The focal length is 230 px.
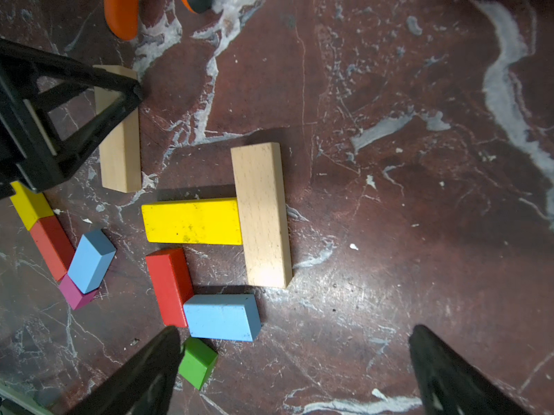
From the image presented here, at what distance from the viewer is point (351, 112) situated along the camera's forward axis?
0.434ft

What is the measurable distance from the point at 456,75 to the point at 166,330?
0.555 feet

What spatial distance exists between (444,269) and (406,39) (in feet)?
0.390

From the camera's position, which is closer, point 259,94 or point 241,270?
point 259,94

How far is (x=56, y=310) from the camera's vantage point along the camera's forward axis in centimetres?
31.9

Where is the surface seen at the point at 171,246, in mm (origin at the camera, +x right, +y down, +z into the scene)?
(-91, 32, 213)

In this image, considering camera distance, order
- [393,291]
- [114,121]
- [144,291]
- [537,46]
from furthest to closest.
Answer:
1. [144,291]
2. [114,121]
3. [393,291]
4. [537,46]

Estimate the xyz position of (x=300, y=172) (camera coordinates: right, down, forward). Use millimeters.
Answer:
(16, -22, 153)

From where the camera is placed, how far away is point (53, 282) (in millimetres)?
309

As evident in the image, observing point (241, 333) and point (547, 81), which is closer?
point (547, 81)

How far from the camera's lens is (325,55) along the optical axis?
0.132 meters

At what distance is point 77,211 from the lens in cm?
26.0

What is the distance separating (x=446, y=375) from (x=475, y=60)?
0.421 feet

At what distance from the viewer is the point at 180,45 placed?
170 millimetres

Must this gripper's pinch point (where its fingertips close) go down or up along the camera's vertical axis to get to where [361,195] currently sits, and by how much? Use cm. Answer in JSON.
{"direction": "up", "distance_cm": 5.6}

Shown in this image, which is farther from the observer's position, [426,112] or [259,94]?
[259,94]

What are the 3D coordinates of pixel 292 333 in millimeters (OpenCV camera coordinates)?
(12, 90, 180)

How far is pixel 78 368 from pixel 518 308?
1.521 ft

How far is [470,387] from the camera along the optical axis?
0.061 meters

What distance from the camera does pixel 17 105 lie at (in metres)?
0.122

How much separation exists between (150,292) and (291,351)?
147mm

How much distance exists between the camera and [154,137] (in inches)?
7.73

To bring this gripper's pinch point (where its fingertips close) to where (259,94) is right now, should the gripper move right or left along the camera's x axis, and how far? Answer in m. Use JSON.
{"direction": "left", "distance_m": 0.019}

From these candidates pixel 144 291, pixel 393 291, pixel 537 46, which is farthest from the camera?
pixel 144 291

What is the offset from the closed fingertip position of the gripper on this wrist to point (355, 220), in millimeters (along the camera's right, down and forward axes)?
(42, -41, 48)

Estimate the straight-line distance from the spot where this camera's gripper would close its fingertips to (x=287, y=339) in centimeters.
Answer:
9.9

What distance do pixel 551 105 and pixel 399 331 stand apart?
0.447 ft
